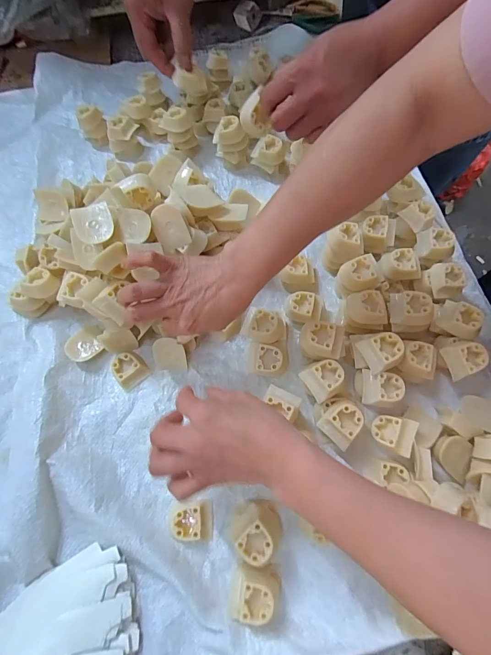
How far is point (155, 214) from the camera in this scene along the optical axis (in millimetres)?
349

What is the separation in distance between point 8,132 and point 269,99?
1.579ft

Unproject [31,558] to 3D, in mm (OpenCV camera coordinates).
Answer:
(-206, 223, 311)

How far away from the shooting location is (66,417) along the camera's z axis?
371 millimetres

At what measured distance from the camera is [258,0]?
621mm

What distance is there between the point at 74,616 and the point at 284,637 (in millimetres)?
192

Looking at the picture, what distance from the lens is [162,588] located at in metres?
0.317

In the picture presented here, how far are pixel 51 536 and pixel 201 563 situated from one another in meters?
0.151

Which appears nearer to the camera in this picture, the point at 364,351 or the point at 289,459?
the point at 289,459

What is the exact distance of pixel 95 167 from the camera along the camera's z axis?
0.526 metres

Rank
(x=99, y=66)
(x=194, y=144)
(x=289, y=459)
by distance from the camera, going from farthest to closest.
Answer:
(x=99, y=66) > (x=194, y=144) > (x=289, y=459)

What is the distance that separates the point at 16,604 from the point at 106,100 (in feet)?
2.366

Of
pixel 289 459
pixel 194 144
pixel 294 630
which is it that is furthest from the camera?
pixel 194 144

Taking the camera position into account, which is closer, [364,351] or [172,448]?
[172,448]

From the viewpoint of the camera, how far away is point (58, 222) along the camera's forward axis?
17.14 inches

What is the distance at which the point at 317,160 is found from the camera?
253 mm

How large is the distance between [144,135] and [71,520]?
1.832 ft

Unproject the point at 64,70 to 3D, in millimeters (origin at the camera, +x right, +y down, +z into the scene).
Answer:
(-321, -455, 572)

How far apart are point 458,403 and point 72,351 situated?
46.1 cm

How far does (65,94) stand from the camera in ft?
1.858

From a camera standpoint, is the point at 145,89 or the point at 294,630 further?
the point at 145,89

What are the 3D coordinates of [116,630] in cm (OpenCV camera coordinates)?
(-11.7, 27.5, 29.3)

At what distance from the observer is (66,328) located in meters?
0.416
